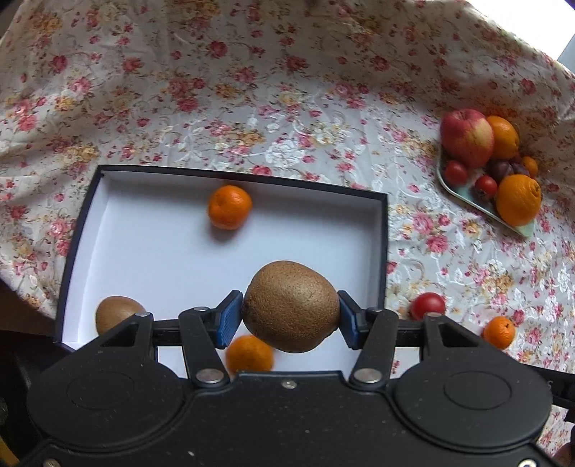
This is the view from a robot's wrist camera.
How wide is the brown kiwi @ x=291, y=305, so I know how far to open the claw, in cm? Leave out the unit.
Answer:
4.8
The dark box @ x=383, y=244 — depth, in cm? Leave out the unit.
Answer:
23.0
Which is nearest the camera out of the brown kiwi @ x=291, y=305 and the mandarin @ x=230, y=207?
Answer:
brown kiwi
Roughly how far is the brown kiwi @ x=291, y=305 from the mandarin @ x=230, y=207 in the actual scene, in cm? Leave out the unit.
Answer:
14.2
